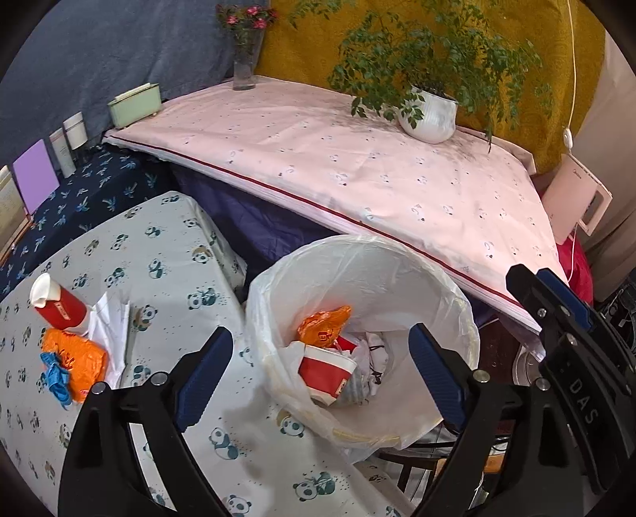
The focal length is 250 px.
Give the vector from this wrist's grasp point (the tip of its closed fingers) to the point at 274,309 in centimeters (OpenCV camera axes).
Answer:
(-4.8, 2.1, 12.9)

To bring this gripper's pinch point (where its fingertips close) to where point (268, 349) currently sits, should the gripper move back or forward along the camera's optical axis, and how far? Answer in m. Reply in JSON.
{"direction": "forward", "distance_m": 0.079}

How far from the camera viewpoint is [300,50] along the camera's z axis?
2.395ft

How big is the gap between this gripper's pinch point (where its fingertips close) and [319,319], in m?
0.269

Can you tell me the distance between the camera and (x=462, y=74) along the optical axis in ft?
1.080

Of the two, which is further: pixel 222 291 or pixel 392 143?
pixel 392 143

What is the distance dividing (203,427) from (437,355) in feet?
0.686

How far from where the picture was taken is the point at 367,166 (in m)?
0.415

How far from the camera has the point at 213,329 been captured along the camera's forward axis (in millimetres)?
232

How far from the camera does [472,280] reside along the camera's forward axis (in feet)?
0.905

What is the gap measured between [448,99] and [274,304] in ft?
2.094

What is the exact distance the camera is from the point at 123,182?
51.0 cm

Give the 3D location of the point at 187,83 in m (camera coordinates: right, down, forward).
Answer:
(-0.573, -0.761, 0.746)

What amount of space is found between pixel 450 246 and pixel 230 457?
1.135 feet

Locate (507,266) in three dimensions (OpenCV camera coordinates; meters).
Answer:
(0.279, 0.012, 0.285)

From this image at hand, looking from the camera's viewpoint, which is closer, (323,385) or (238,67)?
(323,385)

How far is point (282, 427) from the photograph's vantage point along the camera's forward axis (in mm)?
176

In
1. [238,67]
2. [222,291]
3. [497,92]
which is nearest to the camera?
[222,291]

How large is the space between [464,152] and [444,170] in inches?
8.14

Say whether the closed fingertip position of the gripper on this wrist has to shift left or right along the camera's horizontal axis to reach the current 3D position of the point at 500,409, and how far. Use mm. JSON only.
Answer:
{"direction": "right", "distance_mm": 57}

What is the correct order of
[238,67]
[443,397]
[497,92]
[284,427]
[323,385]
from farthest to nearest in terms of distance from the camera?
1. [238,67]
2. [497,92]
3. [323,385]
4. [284,427]
5. [443,397]

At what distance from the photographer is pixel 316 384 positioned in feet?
1.133

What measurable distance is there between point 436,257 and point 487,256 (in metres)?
0.089

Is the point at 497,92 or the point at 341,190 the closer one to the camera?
the point at 341,190

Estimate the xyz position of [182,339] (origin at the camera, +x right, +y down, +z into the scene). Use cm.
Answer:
(-14.5, 8.6, 22.0)

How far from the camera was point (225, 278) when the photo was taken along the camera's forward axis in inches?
11.51

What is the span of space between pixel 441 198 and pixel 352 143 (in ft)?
0.719
